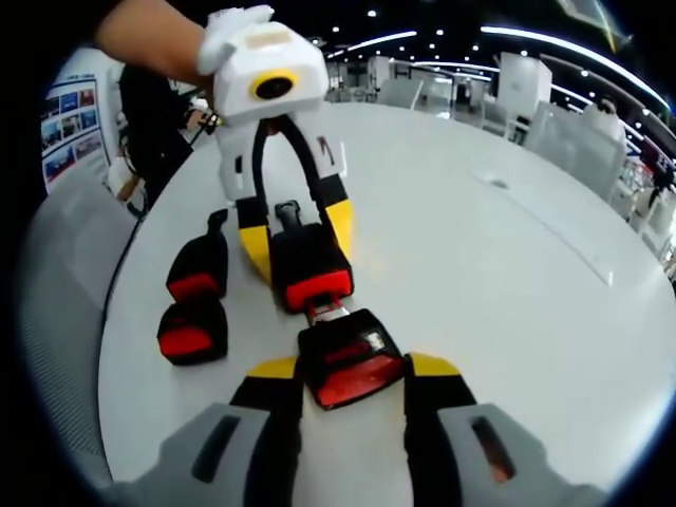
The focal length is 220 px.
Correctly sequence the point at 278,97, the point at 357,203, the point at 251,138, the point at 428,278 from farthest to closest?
1. the point at 357,203
2. the point at 428,278
3. the point at 251,138
4. the point at 278,97

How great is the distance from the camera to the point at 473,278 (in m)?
0.169

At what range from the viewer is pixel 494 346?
4.88 inches

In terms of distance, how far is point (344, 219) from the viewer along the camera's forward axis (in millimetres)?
172

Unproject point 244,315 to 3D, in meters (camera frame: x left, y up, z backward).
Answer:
(0.075, -0.042, -0.153)

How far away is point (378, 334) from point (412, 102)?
55.93 inches

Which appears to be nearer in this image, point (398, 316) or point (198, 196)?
point (398, 316)

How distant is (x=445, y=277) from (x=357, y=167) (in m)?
0.243

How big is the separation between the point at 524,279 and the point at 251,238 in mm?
242

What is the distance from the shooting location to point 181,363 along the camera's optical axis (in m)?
0.111

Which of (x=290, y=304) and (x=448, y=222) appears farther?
(x=448, y=222)

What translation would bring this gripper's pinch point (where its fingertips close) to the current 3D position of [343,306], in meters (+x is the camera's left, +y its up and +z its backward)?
(0.004, 0.028, -0.030)

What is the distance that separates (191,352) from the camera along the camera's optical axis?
0.357 ft

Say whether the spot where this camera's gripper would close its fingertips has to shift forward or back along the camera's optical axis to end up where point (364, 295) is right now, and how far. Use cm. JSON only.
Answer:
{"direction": "forward", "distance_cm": 3.8}

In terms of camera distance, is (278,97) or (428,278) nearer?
(278,97)

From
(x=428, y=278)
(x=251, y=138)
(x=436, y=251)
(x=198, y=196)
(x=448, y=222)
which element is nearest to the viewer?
(x=251, y=138)

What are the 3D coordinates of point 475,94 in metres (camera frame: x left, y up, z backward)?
(-3.126, 3.915, -3.520)

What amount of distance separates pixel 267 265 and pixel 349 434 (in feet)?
0.420

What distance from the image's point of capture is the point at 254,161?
14.1 centimetres

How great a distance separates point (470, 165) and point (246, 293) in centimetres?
42.4

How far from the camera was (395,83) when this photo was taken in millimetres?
1212

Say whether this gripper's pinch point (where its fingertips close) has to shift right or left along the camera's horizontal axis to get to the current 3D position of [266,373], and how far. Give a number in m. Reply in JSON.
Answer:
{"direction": "left", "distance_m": 0.038}

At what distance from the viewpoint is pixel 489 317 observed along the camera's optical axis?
141mm

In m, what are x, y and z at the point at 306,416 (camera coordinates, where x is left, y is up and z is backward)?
(0.021, -0.090, -0.103)

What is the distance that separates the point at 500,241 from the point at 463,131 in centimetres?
61.9

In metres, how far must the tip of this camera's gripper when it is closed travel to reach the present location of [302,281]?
0.057

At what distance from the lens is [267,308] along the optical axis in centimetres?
15.8
